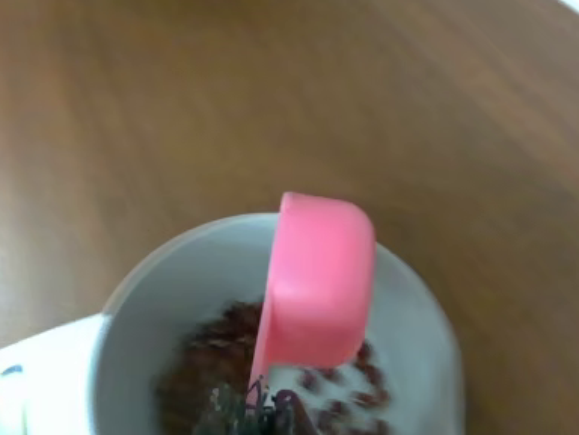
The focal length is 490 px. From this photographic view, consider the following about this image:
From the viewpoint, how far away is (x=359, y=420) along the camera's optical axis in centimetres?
18.3

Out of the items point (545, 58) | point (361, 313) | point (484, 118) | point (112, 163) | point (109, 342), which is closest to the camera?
point (361, 313)

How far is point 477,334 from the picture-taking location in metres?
0.256

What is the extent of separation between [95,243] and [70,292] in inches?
1.34

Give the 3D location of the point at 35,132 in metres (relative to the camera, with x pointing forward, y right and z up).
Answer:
(0.352, -0.187, 0.063)

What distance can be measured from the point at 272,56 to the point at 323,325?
0.330 m

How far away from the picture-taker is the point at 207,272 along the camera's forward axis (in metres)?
0.199

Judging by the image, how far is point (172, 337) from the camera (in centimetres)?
19.4

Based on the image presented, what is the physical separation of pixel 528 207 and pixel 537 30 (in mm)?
197

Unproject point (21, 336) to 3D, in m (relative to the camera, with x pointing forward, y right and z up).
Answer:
(0.254, -0.145, -0.064)

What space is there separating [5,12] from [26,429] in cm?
41.0

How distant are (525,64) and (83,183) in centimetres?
34.3

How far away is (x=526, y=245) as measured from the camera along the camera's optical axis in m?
0.289

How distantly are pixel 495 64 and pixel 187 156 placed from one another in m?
0.250

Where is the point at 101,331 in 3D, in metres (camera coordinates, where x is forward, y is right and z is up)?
(0.164, -0.065, -0.039)

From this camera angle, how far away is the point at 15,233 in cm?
29.6

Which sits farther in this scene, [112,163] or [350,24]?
[350,24]

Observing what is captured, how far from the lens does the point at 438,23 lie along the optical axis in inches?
16.92

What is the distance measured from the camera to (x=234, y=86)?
381mm

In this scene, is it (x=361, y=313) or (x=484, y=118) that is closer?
(x=361, y=313)

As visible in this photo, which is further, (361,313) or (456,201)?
(456,201)

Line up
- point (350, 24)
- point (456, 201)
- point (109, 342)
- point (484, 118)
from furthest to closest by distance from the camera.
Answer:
point (350, 24) → point (484, 118) → point (456, 201) → point (109, 342)

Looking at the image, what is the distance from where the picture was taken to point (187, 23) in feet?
1.430
